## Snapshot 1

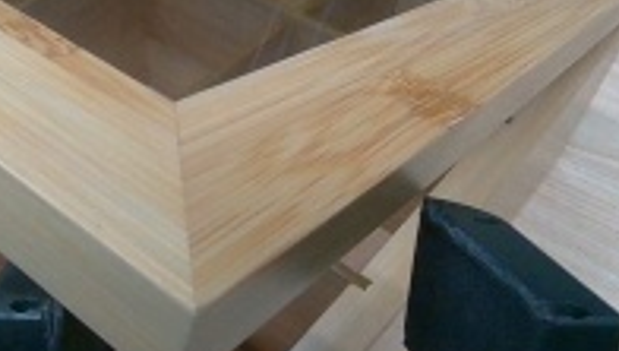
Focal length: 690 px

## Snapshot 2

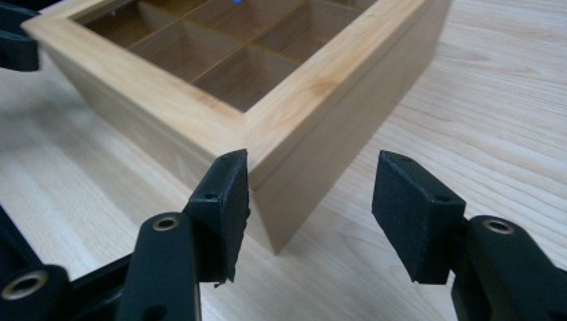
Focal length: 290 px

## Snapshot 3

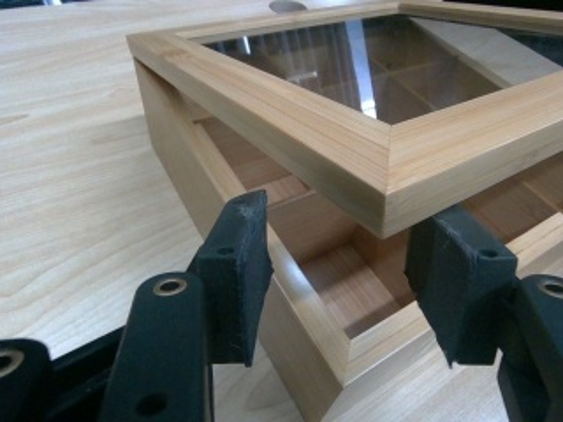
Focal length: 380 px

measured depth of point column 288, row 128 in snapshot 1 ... 3.4 inches.
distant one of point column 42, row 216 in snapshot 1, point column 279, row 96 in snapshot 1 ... Point column 279, row 96 in snapshot 1.
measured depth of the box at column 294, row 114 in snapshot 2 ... 5.0 inches.
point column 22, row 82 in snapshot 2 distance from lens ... 12.9 inches.
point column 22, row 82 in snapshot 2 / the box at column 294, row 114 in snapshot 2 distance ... 14.5 inches.
